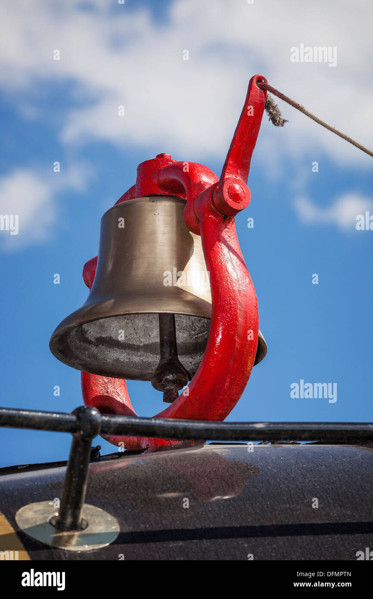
How much farther off is the bell mouth at pixel (133,345) than the brass bell at pixel (143,300)? -> With the brass bell at pixel (143,300) set to zero depth, the bell mouth at pixel (133,345) sits at 0.29 m.
How much farther off is the red painted metal at pixel (222,269) than pixel (348,504)? -> With pixel (348,504) set to zero depth, the red painted metal at pixel (222,269) sits at 0.36 m.
How much farther off is pixel (233,268) than pixel (319,479)? -> With pixel (319,479) set to zero depth, pixel (233,268) sits at 0.32 m.
Based on this photo, what's the distance between the bell clapper at pixel (169,361) and the bell mouth at pixel (133,345)? -> Measured point to point, the bell clapper at pixel (169,361) and the bell mouth at pixel (133,345) are 0.19 m apart.
0.99 m: is the bell clapper farther than that from the camera? -> yes
Using depth, how far is the brass bell at pixel (143,300) from the red painted metal at pixel (222,269)? -> Measured point to point, the brass bell at pixel (143,300) and the red painted metal at pixel (222,269) are 0.14 m apart.
Checking: how far is pixel (116,354) from my camera right now? -> The range from the camera to pixel (116,354) is 1.81 m.
